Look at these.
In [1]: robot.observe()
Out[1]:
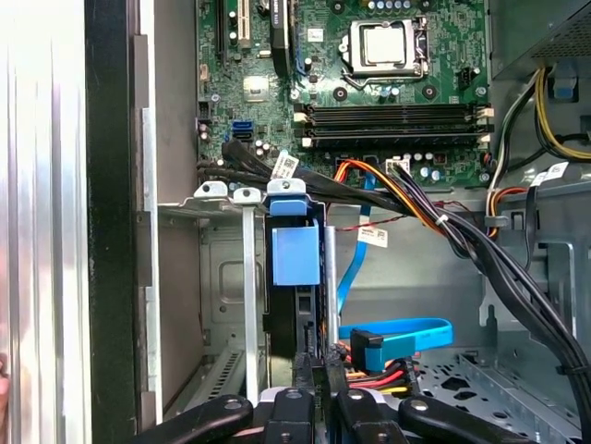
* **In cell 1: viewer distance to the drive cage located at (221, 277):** 319 mm
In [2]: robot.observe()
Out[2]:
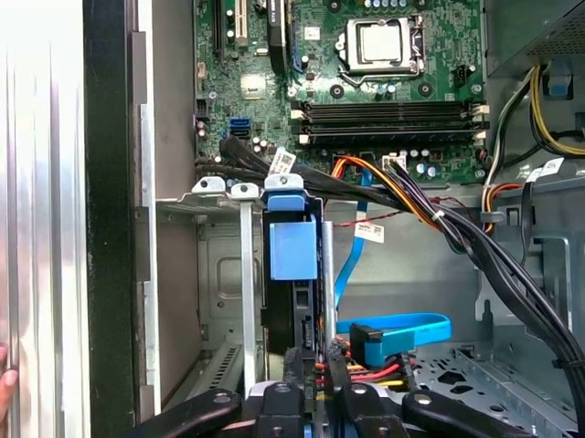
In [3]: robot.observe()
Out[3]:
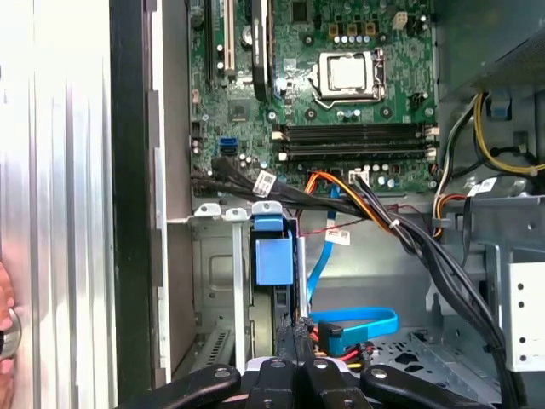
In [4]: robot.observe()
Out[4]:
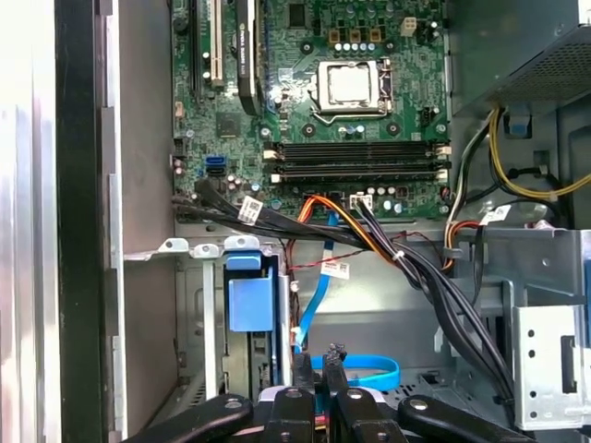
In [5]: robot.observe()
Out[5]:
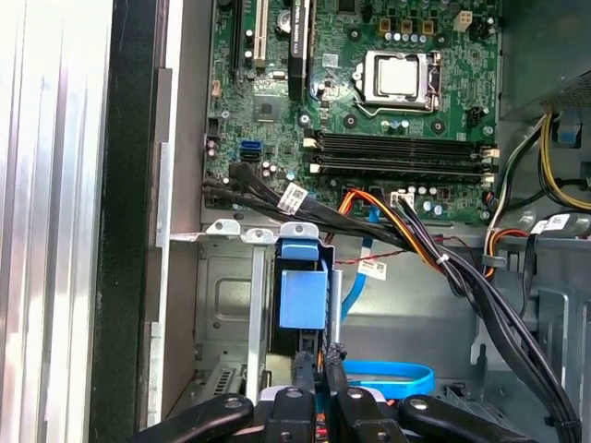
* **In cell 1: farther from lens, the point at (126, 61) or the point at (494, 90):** the point at (494, 90)
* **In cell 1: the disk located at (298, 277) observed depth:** 165 mm
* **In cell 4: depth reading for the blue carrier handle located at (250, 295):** 182 mm
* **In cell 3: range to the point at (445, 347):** 323 mm
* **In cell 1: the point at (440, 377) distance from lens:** 282 mm
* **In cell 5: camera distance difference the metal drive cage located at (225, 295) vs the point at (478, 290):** 80 mm
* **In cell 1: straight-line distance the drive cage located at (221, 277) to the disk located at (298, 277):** 169 mm
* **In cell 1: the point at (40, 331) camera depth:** 325 mm
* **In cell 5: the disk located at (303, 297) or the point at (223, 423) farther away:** the disk located at (303, 297)
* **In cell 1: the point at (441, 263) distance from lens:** 323 mm
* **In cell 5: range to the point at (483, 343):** 265 mm
